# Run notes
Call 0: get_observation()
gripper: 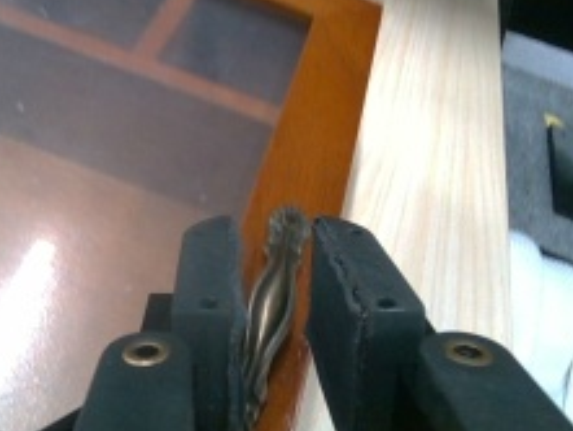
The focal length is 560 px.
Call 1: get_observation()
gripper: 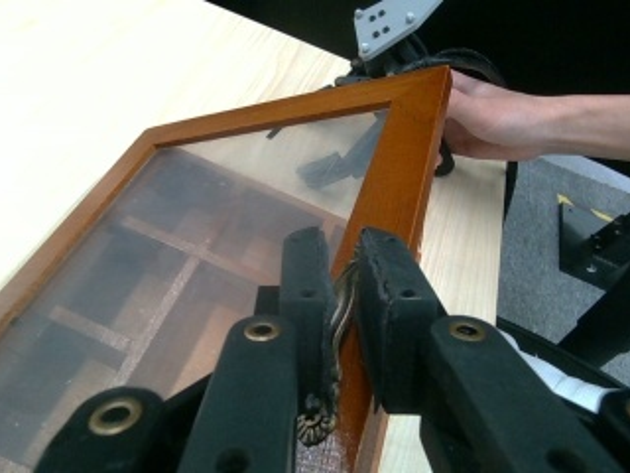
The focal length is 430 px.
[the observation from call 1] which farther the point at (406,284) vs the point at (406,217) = The point at (406,217).
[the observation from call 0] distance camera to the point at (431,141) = 27 cm.
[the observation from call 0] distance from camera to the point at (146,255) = 17 cm.
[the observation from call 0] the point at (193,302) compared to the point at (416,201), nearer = The point at (193,302).
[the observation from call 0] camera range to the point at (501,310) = 22 cm.
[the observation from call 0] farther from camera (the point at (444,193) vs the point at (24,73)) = The point at (444,193).
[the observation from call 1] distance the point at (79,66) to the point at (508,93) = 37 cm.
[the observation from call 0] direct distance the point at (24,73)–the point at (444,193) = 17 cm.
